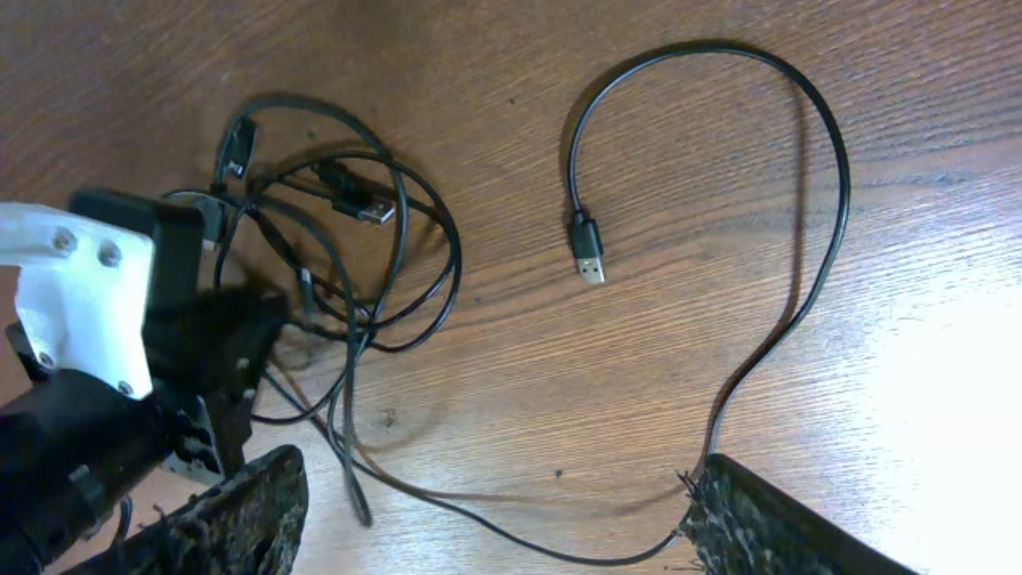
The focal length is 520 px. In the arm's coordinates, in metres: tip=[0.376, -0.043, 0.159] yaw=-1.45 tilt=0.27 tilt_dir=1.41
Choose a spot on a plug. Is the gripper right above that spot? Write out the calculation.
Plug: at (583, 232)
Where the gripper would land: (598, 247)
Offset right in the picture ≈ -0.007 m
Offset up in the picture ≈ 0.007 m
Picture right, in the arm's axes = (cos(yaw), sin(yaw)) = (cos(-1.45), sin(-1.45)) = (0.121, -0.993)
Picture up, in the arm's axes = (-sin(yaw), cos(yaw)) = (0.993, 0.121)
Move = offset right * picture right + offset up * picture up = -0.007 * (0.121, -0.993) + 0.007 * (0.993, 0.121) = (0.006, 0.008) m
Goal = tip + move = (0.376, -0.043) + (0.006, 0.008) = (0.382, -0.035) m
Distance to move = sqrt(0.006^2 + 0.008^2) = 0.010 m
Lined up (within 0.02 m)? 0.010 < 0.02, so yes
